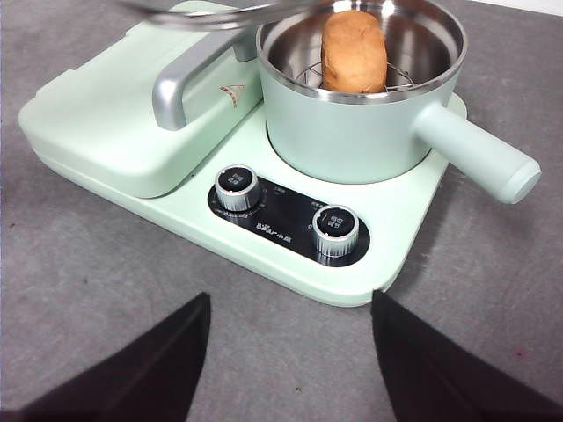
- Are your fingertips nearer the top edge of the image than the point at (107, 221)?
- No
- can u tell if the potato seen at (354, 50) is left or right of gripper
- Right
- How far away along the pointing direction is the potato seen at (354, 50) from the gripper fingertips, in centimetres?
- 22.3 cm
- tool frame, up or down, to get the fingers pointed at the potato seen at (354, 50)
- Up
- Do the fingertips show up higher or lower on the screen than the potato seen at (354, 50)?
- Lower
